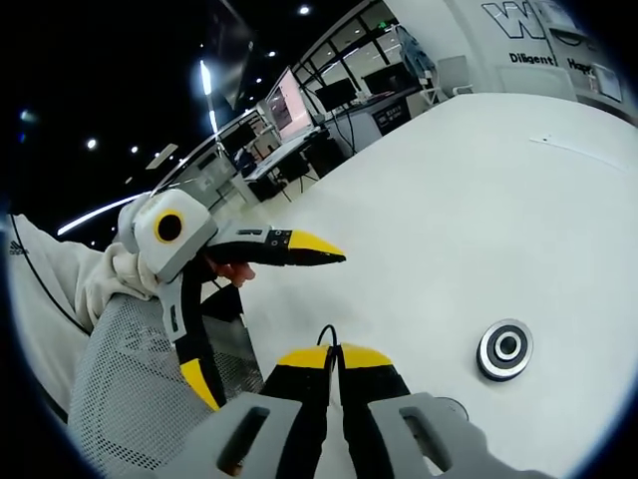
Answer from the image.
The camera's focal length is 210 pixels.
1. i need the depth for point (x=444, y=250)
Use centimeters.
19.4 centimeters from the camera.
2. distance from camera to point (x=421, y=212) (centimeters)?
Estimated at 25.6 centimeters.
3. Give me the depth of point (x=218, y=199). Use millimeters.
Maybe 4754 millimeters.
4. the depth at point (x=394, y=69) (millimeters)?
I'd estimate 2063 millimeters.
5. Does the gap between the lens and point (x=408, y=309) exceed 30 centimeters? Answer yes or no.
no
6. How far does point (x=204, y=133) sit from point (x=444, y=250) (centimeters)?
My estimate is 574.8 centimeters.
